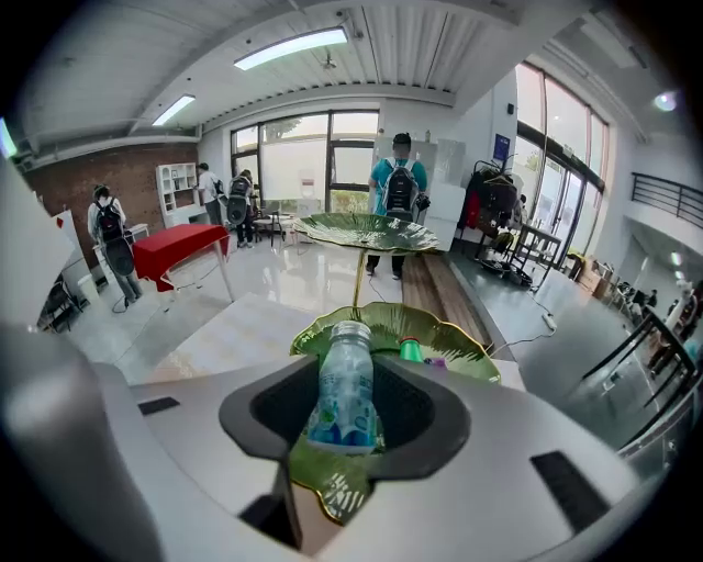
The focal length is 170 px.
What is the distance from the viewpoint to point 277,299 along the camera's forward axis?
1653 millimetres

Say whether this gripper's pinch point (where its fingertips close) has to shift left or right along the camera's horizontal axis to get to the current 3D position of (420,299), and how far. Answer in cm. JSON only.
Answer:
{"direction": "right", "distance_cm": 74.1}

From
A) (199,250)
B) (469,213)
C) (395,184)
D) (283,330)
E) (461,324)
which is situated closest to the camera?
(283,330)

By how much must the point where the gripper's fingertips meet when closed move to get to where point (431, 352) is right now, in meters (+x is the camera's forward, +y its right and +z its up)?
(0.056, 0.097, -0.031)

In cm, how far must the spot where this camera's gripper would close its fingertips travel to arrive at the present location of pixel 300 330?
30.6

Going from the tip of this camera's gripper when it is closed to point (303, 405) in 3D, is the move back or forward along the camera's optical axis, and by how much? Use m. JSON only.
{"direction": "back", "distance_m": 0.029}

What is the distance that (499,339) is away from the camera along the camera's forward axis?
95.8 centimetres

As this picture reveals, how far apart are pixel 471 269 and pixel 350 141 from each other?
2.995 m

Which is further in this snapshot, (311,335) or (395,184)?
(395,184)

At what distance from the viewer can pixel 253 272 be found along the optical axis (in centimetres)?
206.7

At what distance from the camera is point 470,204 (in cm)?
216.7

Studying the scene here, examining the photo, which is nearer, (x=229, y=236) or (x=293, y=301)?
(x=229, y=236)

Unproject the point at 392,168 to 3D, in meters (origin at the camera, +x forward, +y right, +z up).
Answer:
(1.462, 0.435, 1.079)

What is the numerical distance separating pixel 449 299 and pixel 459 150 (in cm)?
211.7

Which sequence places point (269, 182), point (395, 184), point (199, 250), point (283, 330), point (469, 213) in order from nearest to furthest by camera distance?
point (283, 330)
point (199, 250)
point (395, 184)
point (469, 213)
point (269, 182)

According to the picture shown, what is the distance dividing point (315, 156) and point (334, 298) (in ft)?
9.550

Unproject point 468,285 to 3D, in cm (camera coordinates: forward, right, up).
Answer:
(158.0, 129.9, -10.4)

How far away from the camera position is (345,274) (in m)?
2.173

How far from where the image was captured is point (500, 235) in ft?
7.378

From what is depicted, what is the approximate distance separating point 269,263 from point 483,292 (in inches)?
107.55

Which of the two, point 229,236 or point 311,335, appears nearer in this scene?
point 311,335

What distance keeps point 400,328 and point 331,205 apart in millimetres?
3528

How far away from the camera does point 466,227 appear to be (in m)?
2.447

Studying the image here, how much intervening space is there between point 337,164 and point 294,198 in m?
1.180

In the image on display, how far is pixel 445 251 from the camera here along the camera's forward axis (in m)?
2.427

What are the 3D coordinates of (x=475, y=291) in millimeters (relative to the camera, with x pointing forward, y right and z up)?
(1457, 1287, -154)

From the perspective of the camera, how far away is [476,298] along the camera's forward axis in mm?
1400
